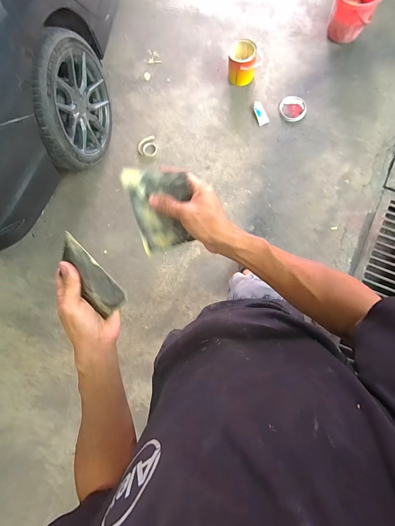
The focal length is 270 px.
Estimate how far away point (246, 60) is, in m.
1.486
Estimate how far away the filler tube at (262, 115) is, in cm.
159.3
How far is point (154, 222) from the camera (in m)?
0.422
